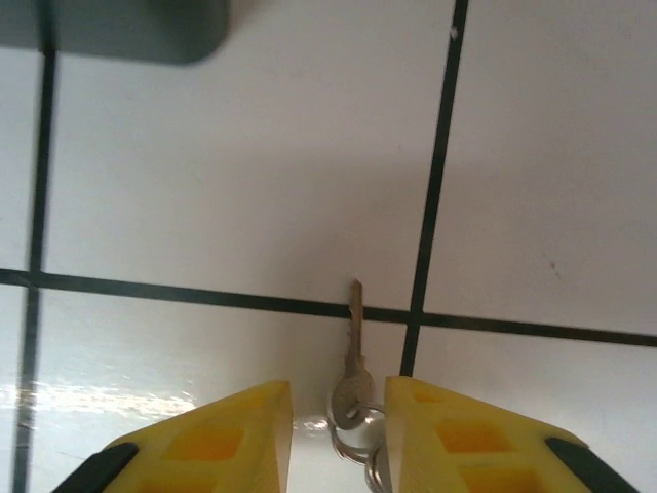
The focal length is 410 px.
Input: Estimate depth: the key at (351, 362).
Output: Approx. 11.3 centimeters.
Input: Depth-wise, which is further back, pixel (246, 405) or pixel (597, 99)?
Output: Pixel (597, 99).
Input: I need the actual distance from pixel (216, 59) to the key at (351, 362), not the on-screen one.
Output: Approx. 8.7 centimeters.
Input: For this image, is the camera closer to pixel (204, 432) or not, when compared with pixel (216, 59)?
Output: Yes.
